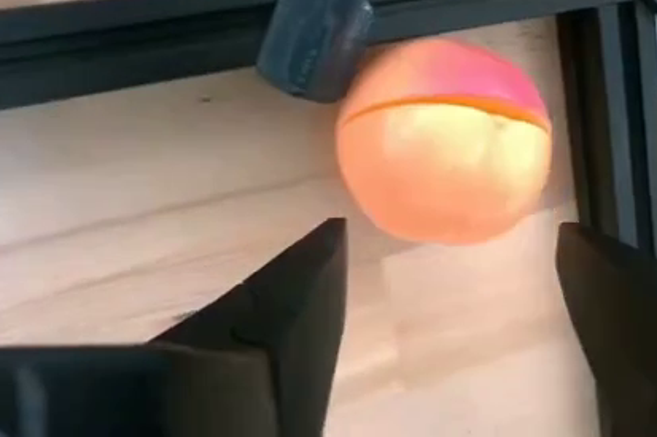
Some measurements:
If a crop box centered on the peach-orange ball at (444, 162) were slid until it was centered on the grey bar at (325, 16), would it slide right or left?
Left
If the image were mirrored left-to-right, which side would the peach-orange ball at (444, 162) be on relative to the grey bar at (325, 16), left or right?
Left
